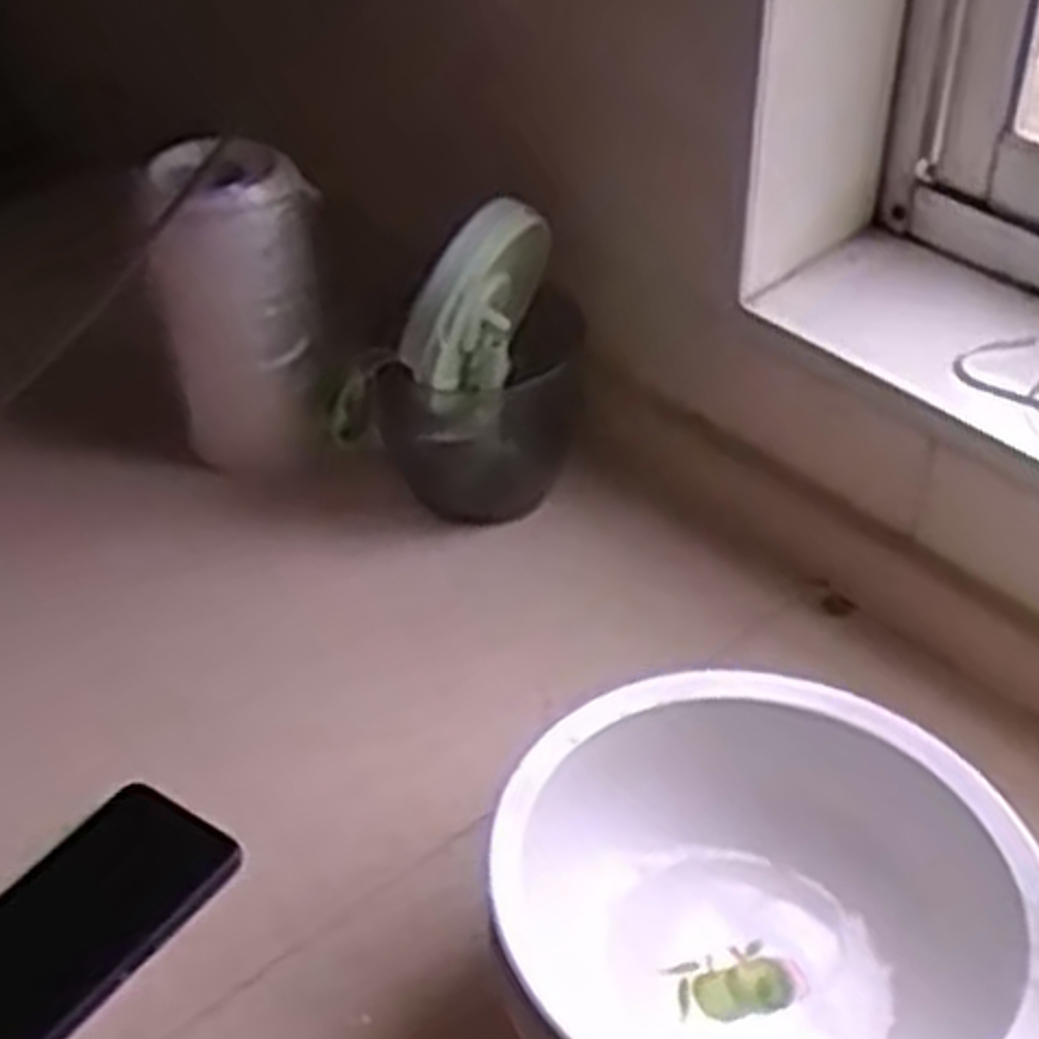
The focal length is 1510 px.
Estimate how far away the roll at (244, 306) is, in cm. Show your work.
Endpoints: (233, 138), (254, 473)
Physical size ≈ 19.8 cm
Size in pixels = sqrt((254 - 233)^2 + (473 - 138)^2) = 336 px
Depth = focal length * physical size / size in pixels = 1510 * 19.8 / 336 = 89.0 cm
